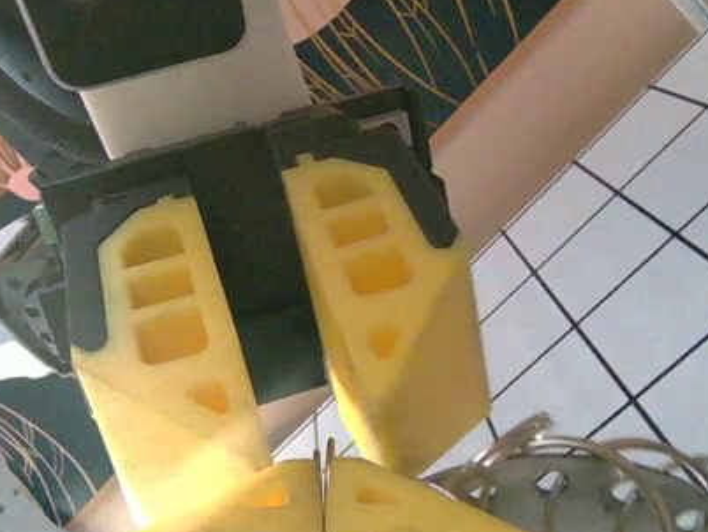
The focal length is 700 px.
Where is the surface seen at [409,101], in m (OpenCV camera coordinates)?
(0.014, -0.042, 0.175)

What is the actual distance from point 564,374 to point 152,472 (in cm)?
46.9

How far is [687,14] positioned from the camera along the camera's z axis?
2.363ft

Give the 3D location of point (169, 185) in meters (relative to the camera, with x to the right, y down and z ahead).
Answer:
(-0.041, -0.018, 0.151)

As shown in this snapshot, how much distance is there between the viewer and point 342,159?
0.468ft

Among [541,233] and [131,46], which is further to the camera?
[541,233]

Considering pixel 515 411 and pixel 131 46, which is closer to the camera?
pixel 131 46

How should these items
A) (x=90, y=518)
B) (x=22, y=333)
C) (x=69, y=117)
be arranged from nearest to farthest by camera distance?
(x=69, y=117), (x=22, y=333), (x=90, y=518)

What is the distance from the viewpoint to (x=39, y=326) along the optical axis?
0.28 metres

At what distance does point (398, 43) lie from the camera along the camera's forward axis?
718 millimetres

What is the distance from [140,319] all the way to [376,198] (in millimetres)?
48

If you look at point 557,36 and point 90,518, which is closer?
point 557,36

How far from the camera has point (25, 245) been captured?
29.9 centimetres

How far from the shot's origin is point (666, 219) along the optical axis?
553 mm

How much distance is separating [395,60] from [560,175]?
8.16 inches

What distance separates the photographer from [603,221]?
0.62 meters

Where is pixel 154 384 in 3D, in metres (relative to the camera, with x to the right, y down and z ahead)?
(-0.030, 0.018, 0.103)

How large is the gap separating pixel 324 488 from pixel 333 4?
26.83 inches

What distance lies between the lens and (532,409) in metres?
0.54

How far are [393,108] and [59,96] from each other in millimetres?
104

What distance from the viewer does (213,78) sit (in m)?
0.16

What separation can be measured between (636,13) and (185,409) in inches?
29.55

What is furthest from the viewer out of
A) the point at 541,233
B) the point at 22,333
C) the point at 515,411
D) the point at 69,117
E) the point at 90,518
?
the point at 90,518
